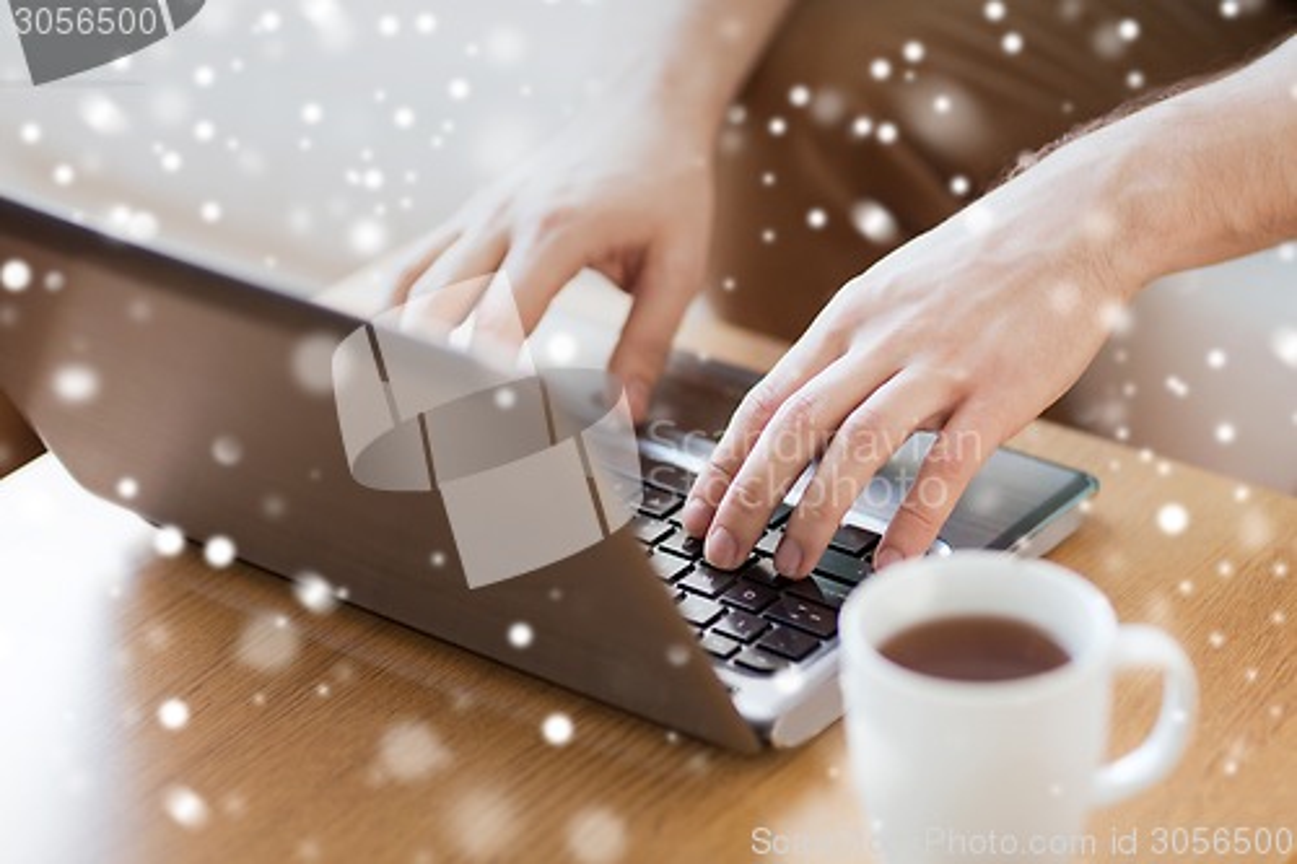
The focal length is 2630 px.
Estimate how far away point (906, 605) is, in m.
0.925
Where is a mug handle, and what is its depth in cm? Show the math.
Location: (1168, 720)
Opposite edges: (1127, 797), (1168, 636)
Size in the image = sqrt((1168 - 1127)^2 + (797 - 636)^2) = 166 px
Actual size ≈ 5.8 cm
Distance from the camera = focal length * actual size / size in the image = 2630 * 5.8 / 166 = 91.9 cm
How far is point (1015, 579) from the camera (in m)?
0.926
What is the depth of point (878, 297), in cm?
118.0
